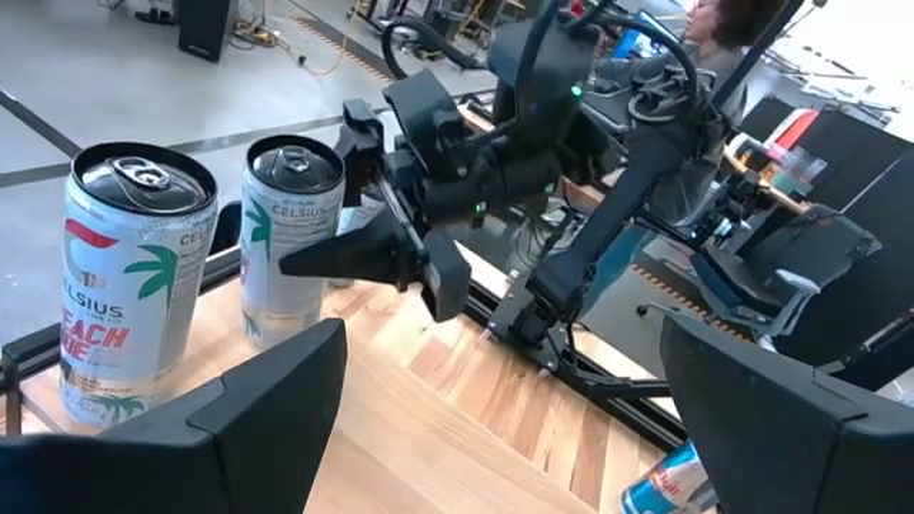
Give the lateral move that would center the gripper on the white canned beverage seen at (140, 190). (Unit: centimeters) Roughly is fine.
Left 15 cm

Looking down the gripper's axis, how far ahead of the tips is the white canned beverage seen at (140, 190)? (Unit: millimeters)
Approx. 95 mm

